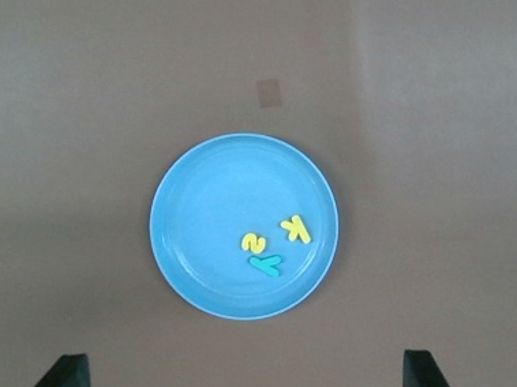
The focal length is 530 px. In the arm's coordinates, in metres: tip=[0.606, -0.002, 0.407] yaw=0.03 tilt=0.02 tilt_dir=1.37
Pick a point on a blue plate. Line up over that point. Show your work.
Blue plate: at (240, 184)
Where the gripper would land: (271, 196)
Error right in the image ≈ -0.033 m
Error up in the image ≈ 0.014 m
Image right, in the arm's axes = (cos(yaw), sin(yaw)) = (cos(0.03), sin(0.03)) = (1.000, 0.030)
Image up, in the arm's axes = (-sin(yaw), cos(yaw)) = (-0.030, 1.000)
Move = error right × image right + error up × image up = -0.033 × (1.000, 0.030) + 0.014 × (-0.030, 1.000) = (-0.033, 0.013) m
Goal = tip + move = (0.606, -0.002) + (-0.033, 0.013) = (0.573, 0.011) m
Distance to move = √((-0.033)² + 0.013²) = 0.035 m
Lined up already (within 0.02 m)? 0.035 ≥ 0.02, so no
